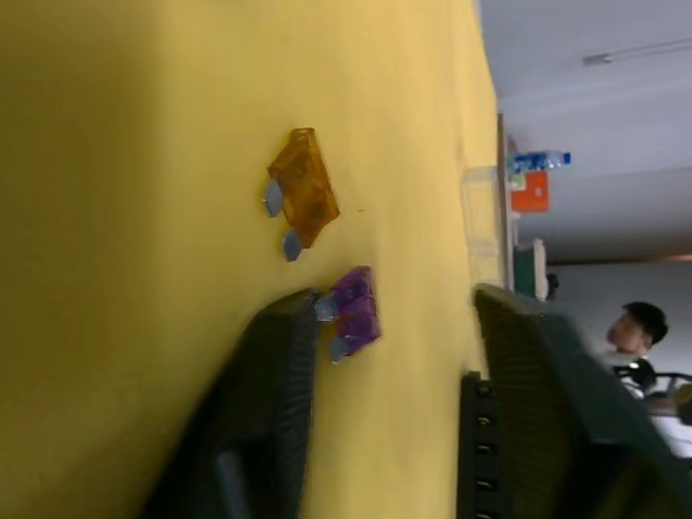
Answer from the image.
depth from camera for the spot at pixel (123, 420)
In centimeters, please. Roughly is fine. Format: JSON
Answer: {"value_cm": 6}
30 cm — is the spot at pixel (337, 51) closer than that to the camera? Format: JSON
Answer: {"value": true}
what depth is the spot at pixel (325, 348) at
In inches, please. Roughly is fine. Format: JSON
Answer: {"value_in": 4}
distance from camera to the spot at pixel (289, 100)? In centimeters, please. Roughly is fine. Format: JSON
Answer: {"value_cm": 10}
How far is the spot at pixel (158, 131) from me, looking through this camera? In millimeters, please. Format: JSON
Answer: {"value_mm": 64}
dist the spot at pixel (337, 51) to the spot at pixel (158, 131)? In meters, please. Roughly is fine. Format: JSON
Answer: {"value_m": 0.07}
